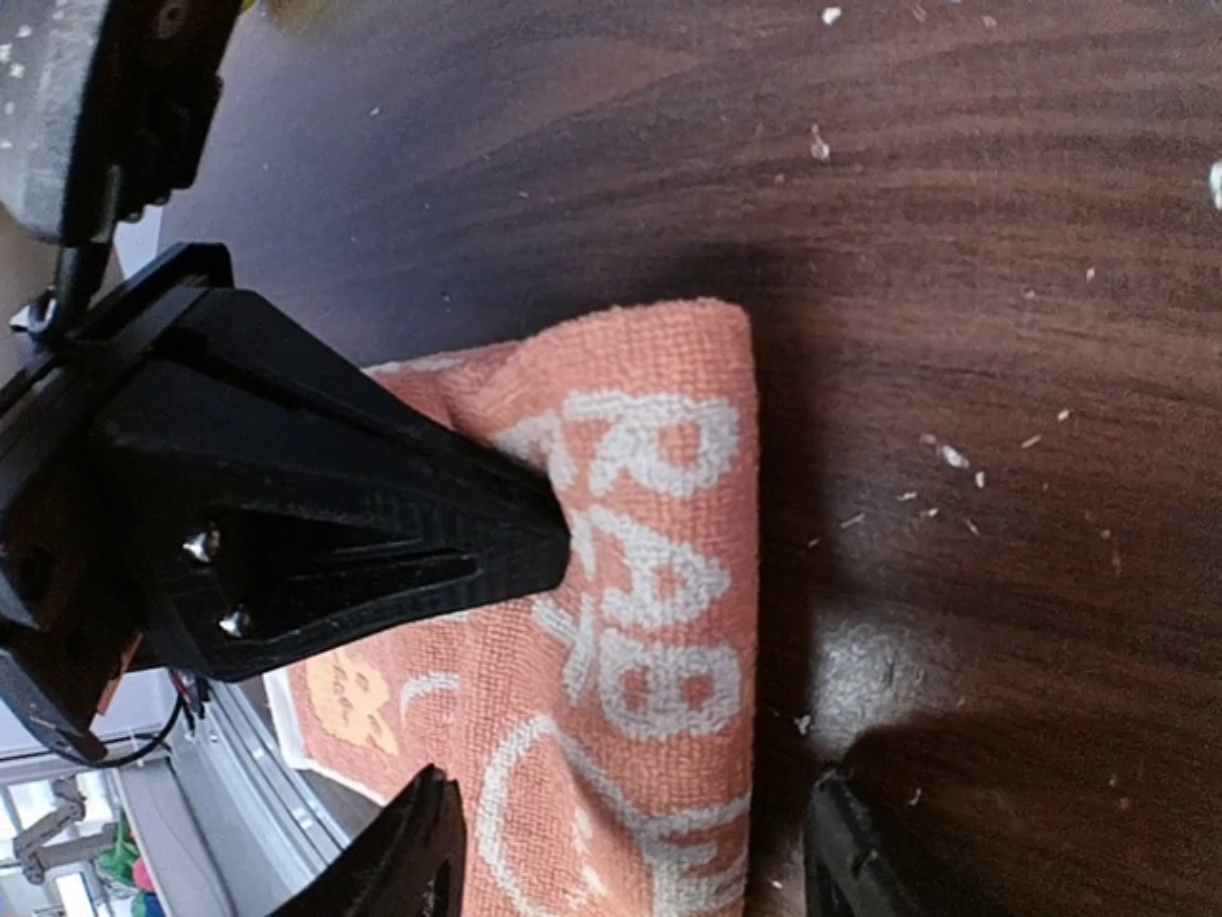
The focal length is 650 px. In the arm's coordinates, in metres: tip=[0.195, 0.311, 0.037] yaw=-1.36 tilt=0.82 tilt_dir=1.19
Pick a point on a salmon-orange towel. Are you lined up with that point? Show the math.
Salmon-orange towel: at (587, 707)
Where the gripper would land if lowered vertically: (631, 801)
Error right in the image ≈ -0.009 m
Error up in the image ≈ 0.015 m
Image right, in the arm's axes = (cos(yaw), sin(yaw)) = (cos(-1.36), sin(-1.36)) = (0.209, -0.978)
Image up, in the arm's axes = (-sin(yaw), cos(yaw)) = (0.978, 0.209)
Move = error right × image right + error up × image up = -0.009 × (0.209, -0.978) + 0.015 × (0.978, 0.209) = (0.013, 0.012) m
New position = tip + move = (0.195, 0.311) + (0.013, 0.012) = (0.208, 0.323) m
Distance to move = √(0.013² + 0.012²) = 0.018 m
Lined up (within 0.02 m)? 0.018 < 0.02, so yes
